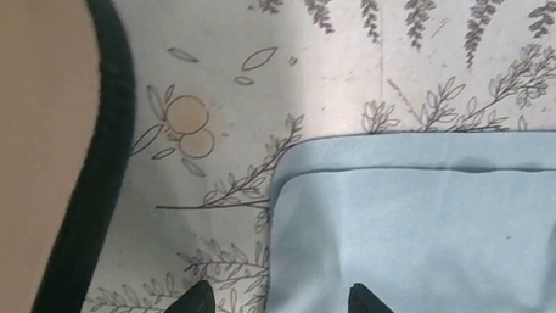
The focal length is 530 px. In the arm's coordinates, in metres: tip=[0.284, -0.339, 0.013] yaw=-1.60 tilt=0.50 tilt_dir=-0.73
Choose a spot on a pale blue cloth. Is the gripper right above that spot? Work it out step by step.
Pale blue cloth: at (475, 247)
Where the gripper would land: (273, 276)
Error right in the picture ≈ 0.071 m
Error up in the picture ≈ -0.003 m
Picture right, in the arm's axes = (cos(yaw), sin(yaw)) = (cos(-1.60), sin(-1.60)) = (-0.029, -1.000)
Picture up, in the arm's axes = (-sin(yaw), cos(yaw)) = (1.000, -0.029)
Move = error right * picture right + error up * picture up = 0.071 * (-0.029, -1.000) + (-0.003) * (1.000, -0.029) = (-0.005, -0.071) m
Target = tip + move = (0.284, -0.339) + (-0.005, -0.071) = (0.279, -0.410) m
Length of the move = sqrt((-0.005)^2 + (-0.071)^2) = 0.071 m
Lined up (within 0.02 m)? 0.071 >= 0.02, so no
